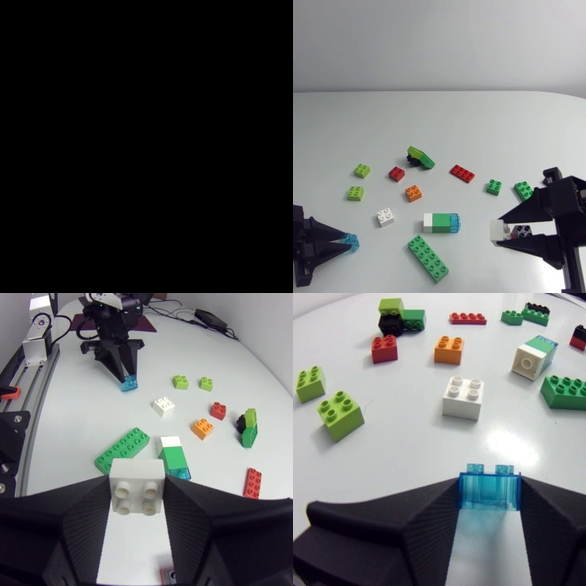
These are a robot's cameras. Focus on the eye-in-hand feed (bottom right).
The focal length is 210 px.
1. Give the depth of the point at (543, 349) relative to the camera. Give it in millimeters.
207 millimeters
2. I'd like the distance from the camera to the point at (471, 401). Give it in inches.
6.4 inches
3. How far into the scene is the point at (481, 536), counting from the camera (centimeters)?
11.5 centimeters
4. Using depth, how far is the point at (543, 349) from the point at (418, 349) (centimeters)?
15.8 centimeters
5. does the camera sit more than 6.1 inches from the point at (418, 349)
Yes
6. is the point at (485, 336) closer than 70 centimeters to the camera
Yes
